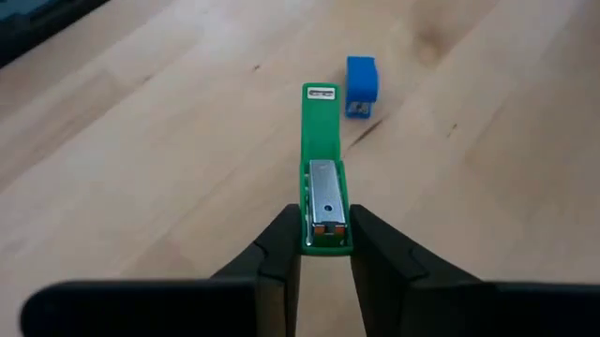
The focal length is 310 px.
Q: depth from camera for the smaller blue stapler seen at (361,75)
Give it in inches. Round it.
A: 7 inches
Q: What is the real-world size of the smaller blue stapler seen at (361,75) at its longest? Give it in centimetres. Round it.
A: 4 centimetres
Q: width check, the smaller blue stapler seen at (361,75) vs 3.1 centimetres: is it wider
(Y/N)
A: N
